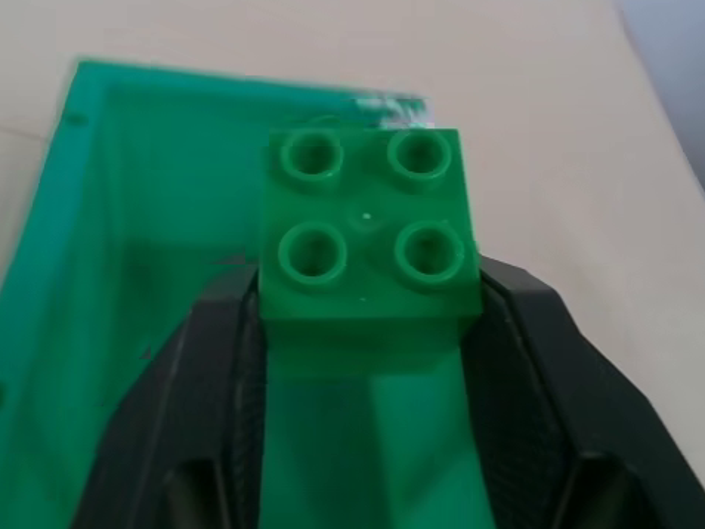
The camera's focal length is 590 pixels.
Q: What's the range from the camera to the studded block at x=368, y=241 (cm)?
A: Looks like 8.5cm.
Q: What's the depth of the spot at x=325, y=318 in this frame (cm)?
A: It's roughly 8.0cm from the lens.
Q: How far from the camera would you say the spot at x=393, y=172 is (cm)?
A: Around 8.7cm.
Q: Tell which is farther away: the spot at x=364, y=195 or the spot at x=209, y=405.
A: The spot at x=364, y=195 is further away.
